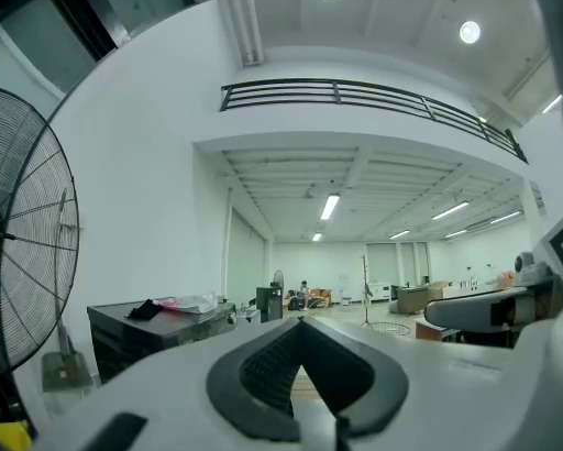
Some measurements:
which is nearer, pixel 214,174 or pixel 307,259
Pixel 214,174.
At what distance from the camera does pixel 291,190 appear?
321 cm.
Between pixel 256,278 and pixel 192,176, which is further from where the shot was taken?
Pixel 256,278.
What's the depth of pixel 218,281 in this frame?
222 cm.
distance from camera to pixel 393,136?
144 cm.
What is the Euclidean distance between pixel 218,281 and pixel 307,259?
435 cm.
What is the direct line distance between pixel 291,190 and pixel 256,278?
295 cm.
